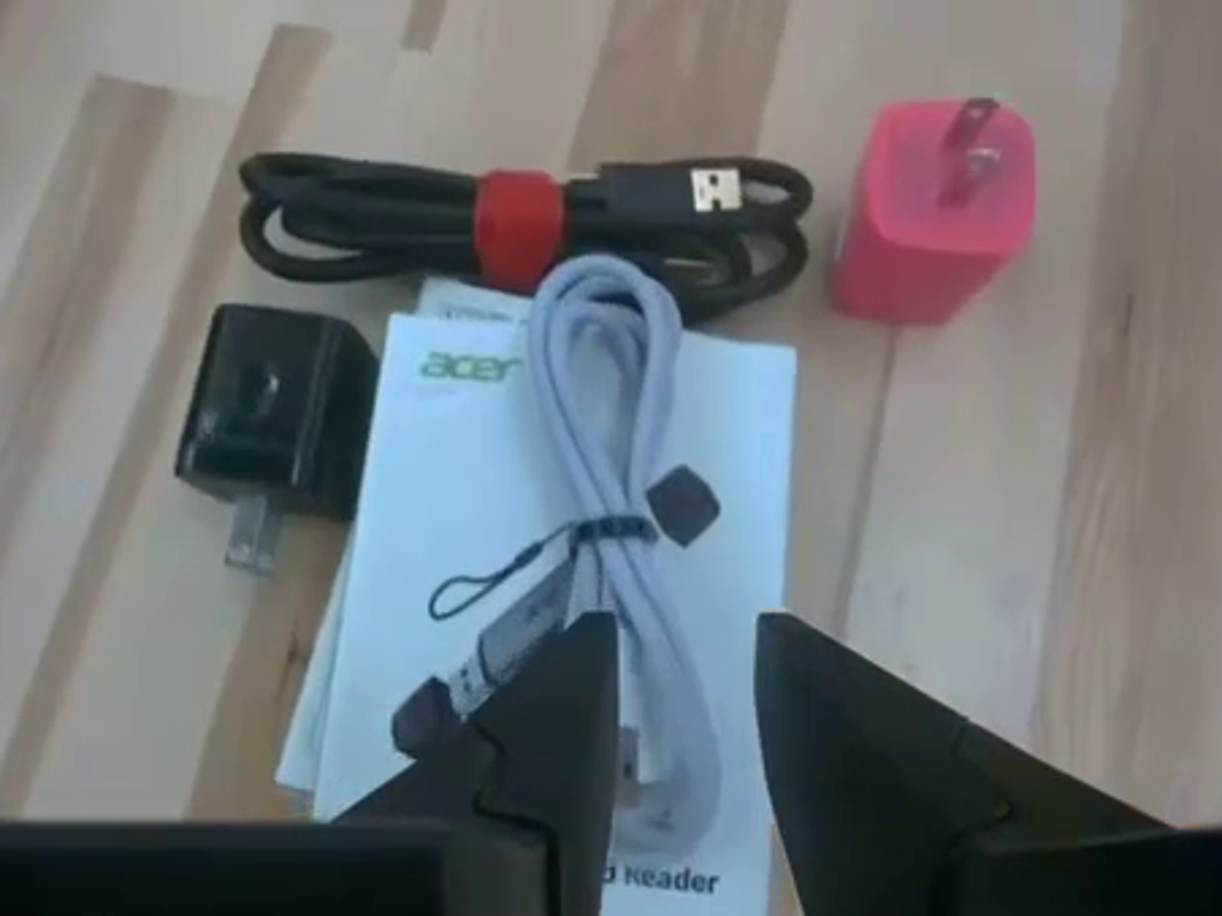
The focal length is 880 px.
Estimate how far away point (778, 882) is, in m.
0.19
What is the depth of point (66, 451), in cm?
21.3
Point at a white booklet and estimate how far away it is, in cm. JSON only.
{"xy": [551, 543], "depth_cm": 17.1}
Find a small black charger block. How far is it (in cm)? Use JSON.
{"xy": [272, 402], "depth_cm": 18.0}
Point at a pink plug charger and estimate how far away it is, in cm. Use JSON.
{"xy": [933, 210], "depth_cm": 18.1}
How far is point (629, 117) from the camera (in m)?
0.23
